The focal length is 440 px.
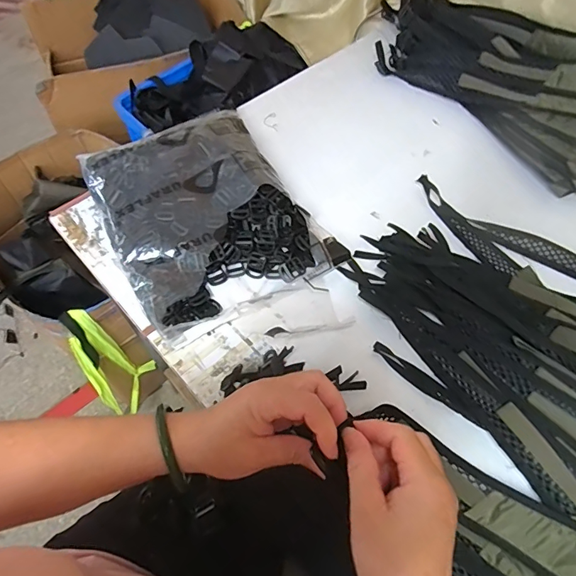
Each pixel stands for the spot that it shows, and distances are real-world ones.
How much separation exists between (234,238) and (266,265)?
59 mm

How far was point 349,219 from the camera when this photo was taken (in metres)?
0.663

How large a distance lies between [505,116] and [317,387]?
639mm

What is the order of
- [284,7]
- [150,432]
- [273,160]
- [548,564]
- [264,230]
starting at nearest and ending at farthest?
[150,432]
[548,564]
[264,230]
[273,160]
[284,7]

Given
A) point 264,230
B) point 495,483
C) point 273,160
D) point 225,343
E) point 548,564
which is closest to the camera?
point 548,564

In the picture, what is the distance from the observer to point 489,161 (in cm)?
72.9

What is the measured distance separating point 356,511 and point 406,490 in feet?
0.123

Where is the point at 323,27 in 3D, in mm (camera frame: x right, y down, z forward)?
(92, -678, 1144)

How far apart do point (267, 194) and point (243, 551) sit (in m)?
0.440

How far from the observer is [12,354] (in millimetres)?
1298

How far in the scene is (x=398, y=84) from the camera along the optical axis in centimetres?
82.2

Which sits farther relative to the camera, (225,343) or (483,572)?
(225,343)

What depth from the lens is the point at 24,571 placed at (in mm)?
262

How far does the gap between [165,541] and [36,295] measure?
2.530 feet

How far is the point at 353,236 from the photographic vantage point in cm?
64.5

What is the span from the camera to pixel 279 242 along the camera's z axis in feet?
2.048

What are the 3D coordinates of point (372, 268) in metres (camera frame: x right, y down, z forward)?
(0.118, -0.028, 0.614)

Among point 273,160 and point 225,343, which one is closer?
point 225,343

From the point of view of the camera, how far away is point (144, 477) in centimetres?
34.6

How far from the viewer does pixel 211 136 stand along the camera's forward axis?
0.657m

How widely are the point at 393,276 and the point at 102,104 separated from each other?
38.72 inches

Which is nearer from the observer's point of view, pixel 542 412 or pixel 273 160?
pixel 542 412

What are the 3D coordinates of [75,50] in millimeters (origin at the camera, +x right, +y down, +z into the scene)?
(-665, -742, 1374)
